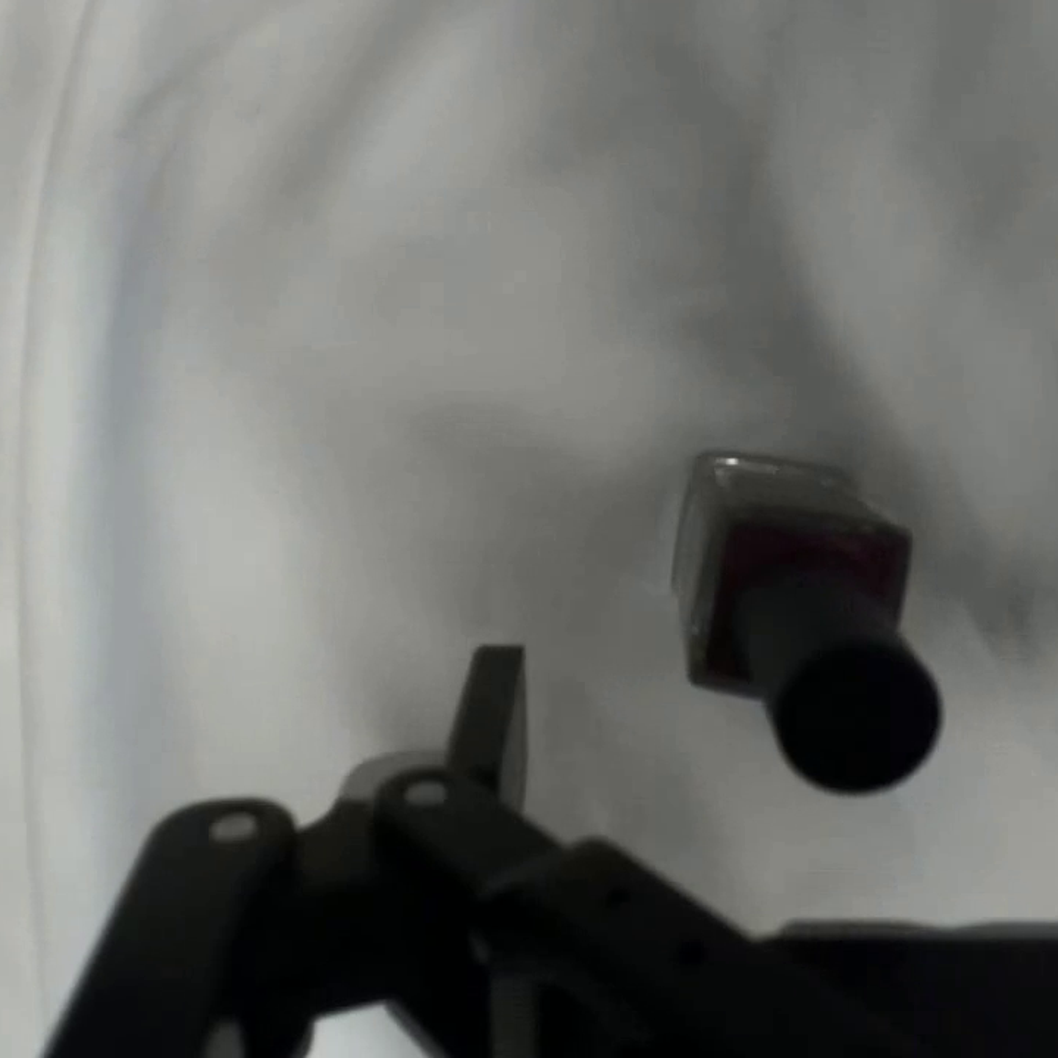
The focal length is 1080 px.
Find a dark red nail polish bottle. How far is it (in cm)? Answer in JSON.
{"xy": [800, 544], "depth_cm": 13.7}
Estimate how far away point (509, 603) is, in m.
0.188
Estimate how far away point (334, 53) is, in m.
0.165
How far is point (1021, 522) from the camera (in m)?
0.183
